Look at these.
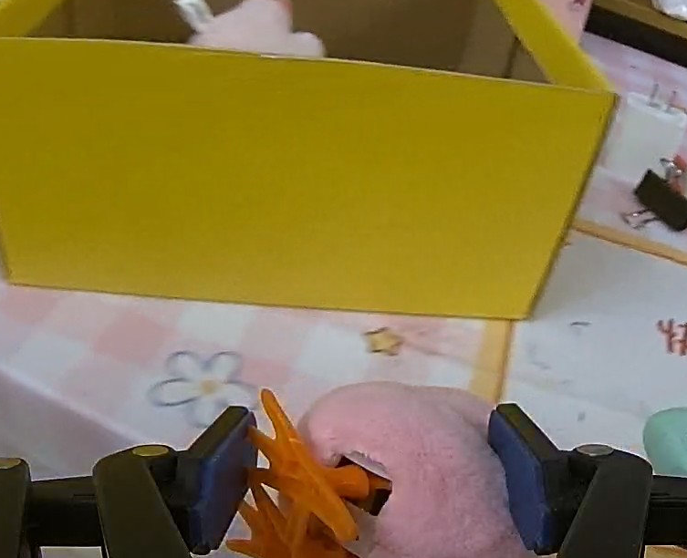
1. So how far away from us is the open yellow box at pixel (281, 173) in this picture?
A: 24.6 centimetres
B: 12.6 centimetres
A
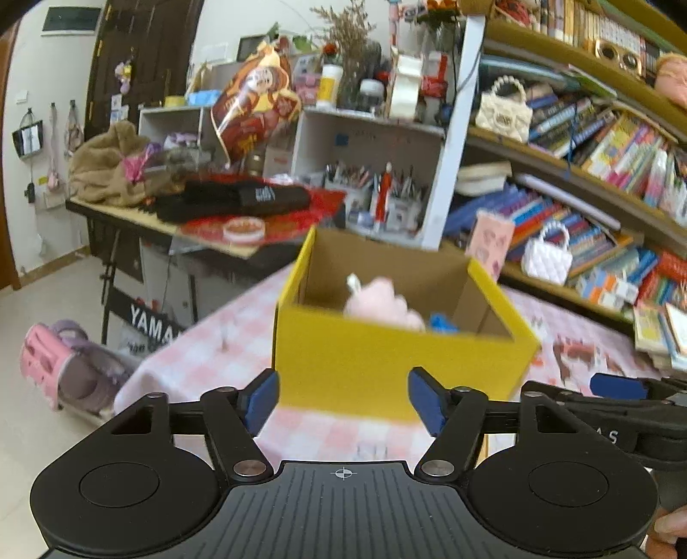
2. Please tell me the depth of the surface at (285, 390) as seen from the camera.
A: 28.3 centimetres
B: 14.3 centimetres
A
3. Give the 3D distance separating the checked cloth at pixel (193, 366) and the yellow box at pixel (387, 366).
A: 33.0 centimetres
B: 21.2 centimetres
B
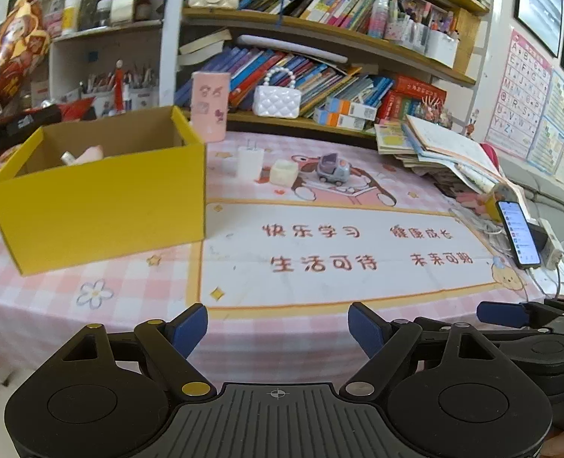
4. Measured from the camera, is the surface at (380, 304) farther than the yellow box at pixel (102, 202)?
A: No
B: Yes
B
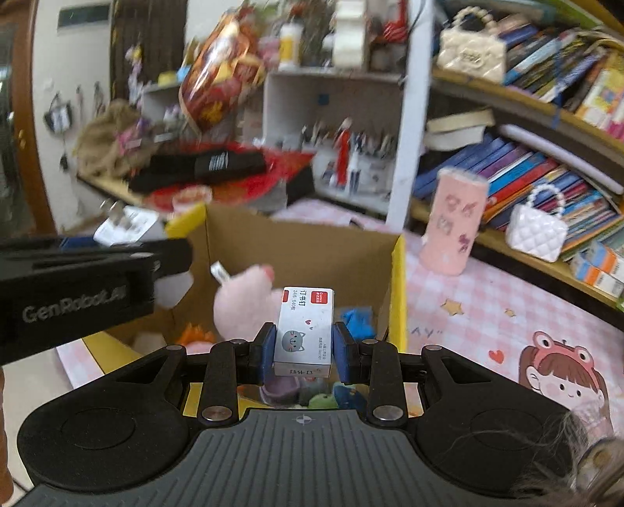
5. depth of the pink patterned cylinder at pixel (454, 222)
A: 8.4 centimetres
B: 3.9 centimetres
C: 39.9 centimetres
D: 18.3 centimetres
C
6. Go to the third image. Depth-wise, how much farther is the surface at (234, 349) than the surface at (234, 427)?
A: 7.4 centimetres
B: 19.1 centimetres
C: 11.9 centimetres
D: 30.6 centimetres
B
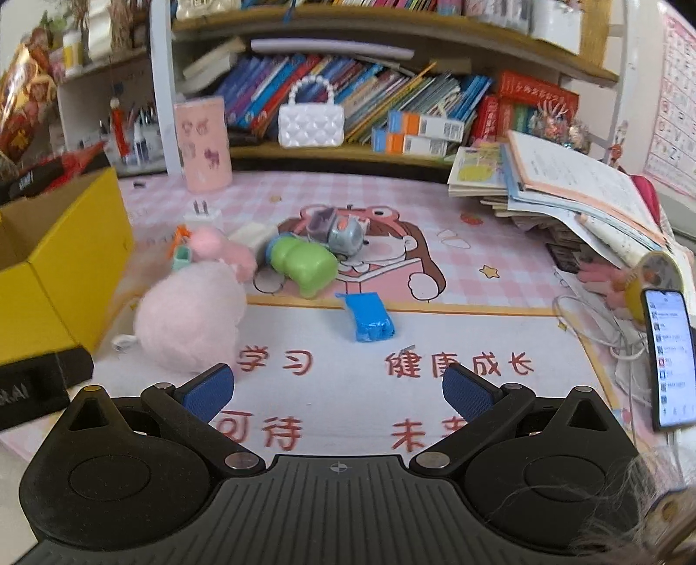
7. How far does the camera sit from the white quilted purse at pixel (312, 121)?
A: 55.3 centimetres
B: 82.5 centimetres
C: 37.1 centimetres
A
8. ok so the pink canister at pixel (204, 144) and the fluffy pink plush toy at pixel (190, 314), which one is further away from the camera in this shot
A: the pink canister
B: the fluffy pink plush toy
A
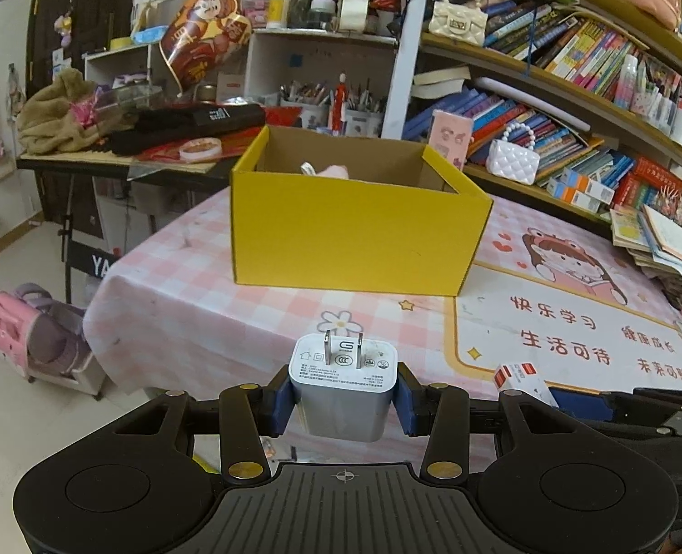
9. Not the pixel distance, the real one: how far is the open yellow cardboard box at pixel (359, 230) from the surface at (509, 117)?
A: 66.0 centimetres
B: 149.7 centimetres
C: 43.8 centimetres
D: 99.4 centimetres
A
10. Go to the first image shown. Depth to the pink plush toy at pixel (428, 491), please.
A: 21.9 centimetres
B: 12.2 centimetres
B
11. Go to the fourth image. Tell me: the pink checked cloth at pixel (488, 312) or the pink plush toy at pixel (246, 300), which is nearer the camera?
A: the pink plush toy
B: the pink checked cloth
A
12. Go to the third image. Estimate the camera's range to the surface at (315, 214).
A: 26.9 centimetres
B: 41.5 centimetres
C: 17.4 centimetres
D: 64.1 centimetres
B
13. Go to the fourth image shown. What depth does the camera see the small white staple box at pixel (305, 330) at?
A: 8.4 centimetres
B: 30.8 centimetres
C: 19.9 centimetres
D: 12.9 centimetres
D
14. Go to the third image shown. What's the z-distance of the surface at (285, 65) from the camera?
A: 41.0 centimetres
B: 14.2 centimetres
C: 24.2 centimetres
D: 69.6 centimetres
D
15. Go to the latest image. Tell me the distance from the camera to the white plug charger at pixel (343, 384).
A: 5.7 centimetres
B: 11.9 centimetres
B
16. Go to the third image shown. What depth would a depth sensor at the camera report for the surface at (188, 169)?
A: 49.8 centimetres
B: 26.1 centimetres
B
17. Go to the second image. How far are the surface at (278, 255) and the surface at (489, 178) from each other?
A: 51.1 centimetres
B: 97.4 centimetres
A
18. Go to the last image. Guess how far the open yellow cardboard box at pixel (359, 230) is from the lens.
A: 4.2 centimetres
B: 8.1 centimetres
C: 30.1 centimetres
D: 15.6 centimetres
C
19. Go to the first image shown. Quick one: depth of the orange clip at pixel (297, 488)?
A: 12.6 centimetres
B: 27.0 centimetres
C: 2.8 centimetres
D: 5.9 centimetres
A
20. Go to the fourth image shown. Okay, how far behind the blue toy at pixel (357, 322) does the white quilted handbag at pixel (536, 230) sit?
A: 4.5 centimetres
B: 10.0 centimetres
B
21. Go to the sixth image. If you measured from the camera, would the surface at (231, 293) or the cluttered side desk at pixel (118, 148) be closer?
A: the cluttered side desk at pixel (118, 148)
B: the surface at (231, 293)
B
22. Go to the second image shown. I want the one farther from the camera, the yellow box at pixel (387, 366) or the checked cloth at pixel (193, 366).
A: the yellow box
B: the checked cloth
B
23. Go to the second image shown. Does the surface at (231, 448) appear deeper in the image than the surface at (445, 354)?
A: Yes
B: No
B
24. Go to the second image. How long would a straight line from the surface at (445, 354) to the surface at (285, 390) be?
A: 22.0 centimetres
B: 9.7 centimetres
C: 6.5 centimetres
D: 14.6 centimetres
D
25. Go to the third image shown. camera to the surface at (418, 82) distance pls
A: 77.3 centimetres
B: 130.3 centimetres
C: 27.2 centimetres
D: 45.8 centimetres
A
